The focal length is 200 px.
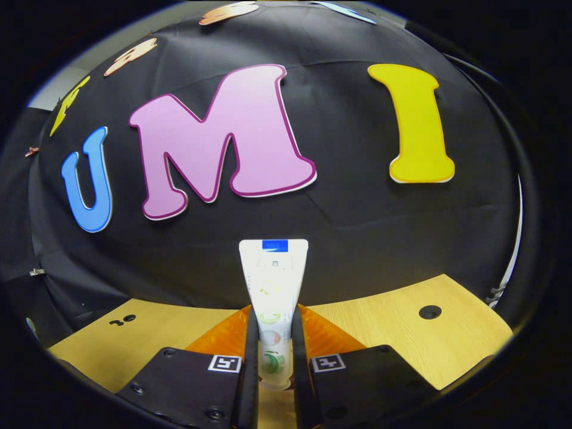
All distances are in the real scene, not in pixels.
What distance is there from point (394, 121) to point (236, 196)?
353 millimetres

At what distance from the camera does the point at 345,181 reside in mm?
334

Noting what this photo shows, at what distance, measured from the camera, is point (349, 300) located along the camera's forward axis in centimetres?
42.2

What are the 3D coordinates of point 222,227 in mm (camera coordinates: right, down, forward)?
(-127, 29, 370)

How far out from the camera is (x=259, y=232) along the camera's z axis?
0.37 meters

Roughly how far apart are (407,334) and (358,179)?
355mm

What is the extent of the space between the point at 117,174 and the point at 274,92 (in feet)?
1.40

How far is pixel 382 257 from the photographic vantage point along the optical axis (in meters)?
0.37

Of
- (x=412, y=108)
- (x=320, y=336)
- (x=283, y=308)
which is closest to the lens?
(x=320, y=336)

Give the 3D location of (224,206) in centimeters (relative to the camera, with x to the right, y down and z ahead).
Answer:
(-11.8, -1.8, 35.5)

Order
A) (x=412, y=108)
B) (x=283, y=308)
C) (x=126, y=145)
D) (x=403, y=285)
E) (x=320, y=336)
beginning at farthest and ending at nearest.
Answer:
(x=403, y=285) → (x=126, y=145) → (x=412, y=108) → (x=283, y=308) → (x=320, y=336)

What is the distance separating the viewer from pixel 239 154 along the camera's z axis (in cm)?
32.4

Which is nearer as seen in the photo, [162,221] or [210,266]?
[162,221]

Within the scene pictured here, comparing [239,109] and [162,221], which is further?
[162,221]

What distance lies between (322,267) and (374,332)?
201 millimetres

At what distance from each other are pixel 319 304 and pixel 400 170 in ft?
1.30

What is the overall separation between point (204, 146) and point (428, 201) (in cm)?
46.6

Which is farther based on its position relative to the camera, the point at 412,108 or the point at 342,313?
the point at 342,313

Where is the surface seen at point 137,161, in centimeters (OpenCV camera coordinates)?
(-33.1, -14.1, 32.0)

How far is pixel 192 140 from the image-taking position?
312 mm

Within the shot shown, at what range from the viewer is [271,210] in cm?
35.5

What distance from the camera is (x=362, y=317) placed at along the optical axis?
34.4 centimetres

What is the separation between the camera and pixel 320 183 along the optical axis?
338 millimetres
